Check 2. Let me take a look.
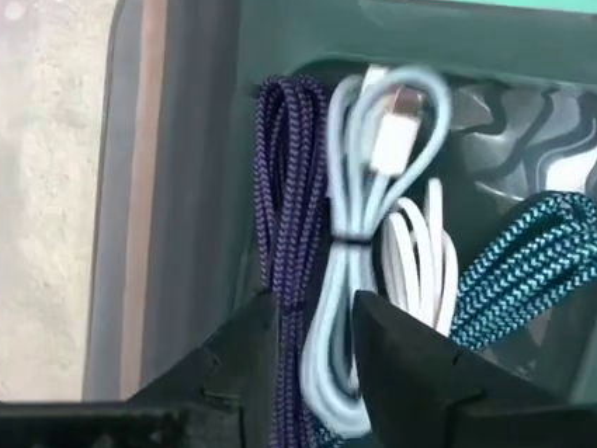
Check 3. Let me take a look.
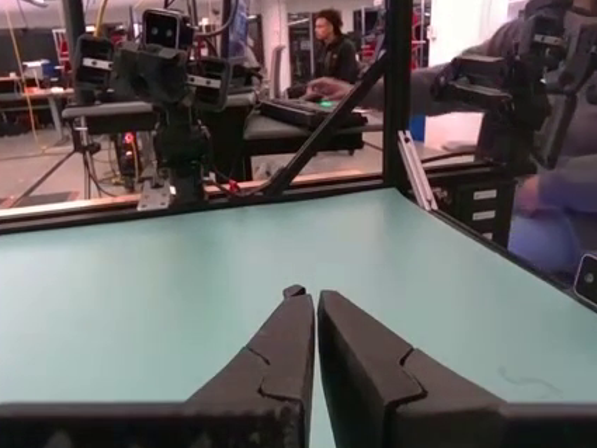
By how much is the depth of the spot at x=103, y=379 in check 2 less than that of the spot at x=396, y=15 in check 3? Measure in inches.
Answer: 18.7 in
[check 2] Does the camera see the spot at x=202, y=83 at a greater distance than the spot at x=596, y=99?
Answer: Yes
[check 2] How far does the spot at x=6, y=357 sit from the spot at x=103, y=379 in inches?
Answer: 55.0 in
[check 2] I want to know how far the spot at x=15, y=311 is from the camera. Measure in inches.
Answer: 50.0 in
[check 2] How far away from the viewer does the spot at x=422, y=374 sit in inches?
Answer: 2.7 in
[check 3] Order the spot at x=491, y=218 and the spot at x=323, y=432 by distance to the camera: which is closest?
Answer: The spot at x=323, y=432
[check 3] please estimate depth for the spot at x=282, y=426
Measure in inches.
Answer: 1.4 in
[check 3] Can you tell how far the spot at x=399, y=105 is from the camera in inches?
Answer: 28.8 in
